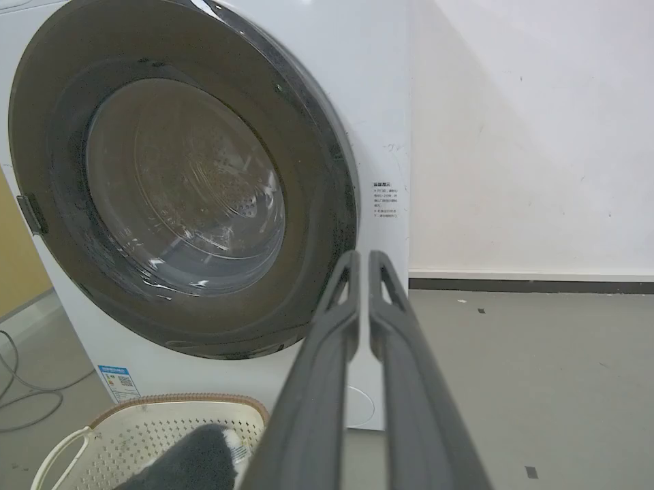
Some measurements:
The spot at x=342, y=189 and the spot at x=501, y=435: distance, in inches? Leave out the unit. 22
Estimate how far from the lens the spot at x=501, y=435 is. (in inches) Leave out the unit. 23
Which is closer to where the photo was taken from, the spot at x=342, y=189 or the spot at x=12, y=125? spot at x=342, y=189
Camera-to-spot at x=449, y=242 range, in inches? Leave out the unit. 37
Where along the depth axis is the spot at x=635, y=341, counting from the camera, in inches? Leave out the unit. 29
